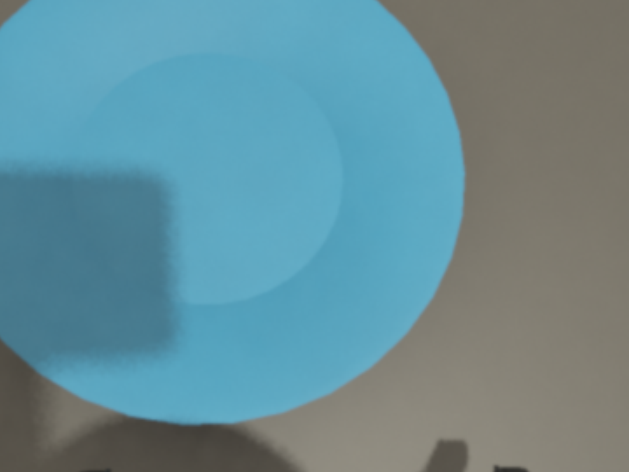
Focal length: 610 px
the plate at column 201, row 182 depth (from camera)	0.17 meters
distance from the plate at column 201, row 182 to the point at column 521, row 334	0.10 meters
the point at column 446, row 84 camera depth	0.20 meters
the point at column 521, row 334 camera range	0.18 meters
